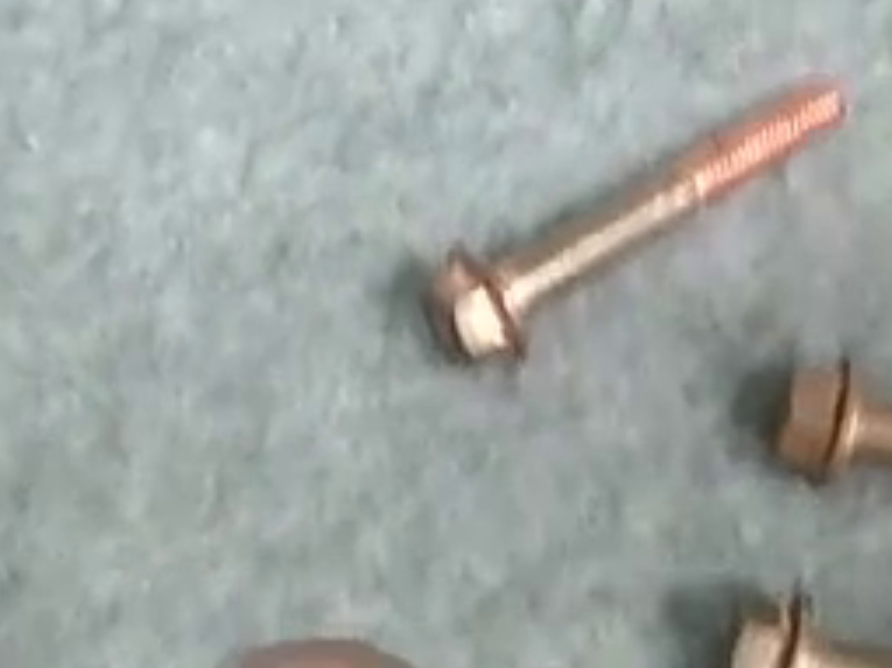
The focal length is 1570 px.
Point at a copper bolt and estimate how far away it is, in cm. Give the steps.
Location: (480, 299)
Edges: (435, 326), (783, 162)
Size in pixels = √((783 - 435)² + (326 - 162)²) = 385 px
Real size ≈ 6.5 cm
Depth = focal length × real size / size in pixels = 1570 × 6.5 / 385 = 26.5 cm
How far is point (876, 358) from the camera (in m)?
0.248
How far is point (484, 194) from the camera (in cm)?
26.4
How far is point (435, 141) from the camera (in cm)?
26.8
